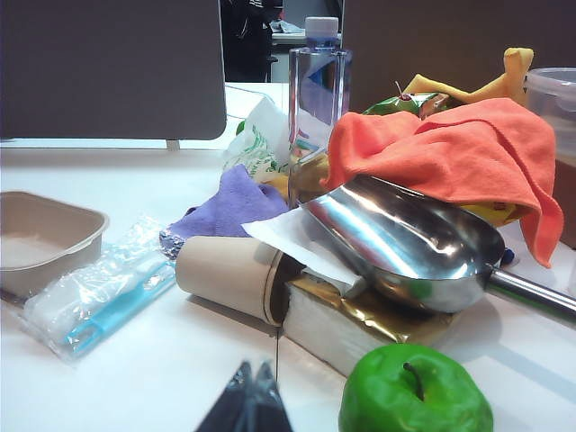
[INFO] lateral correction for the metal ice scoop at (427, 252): right
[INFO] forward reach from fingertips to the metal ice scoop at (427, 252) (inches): 8
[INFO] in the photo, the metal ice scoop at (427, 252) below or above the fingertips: above
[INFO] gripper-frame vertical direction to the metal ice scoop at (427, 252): down
